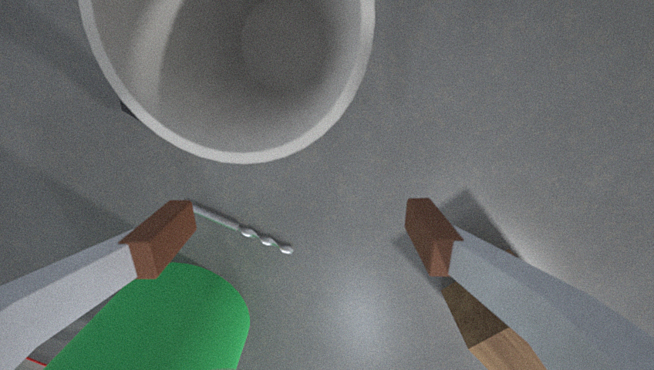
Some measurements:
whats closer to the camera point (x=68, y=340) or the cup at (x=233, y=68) Checking point (x=68, y=340) against the cup at (x=233, y=68), the one with less depth is the cup at (x=233, y=68).
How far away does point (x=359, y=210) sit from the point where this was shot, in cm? The camera is separated from point (x=359, y=210) by 18 centimeters.
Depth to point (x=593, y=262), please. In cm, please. The distance from the camera to point (x=593, y=262) is 19 centimeters.
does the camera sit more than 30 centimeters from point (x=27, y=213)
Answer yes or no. No
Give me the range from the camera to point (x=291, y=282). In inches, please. Looking through the camera, point (x=291, y=282) is about 8 inches away.
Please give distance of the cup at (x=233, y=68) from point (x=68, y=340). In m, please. The distance from the cup at (x=233, y=68) to point (x=68, y=340) is 0.25 meters.
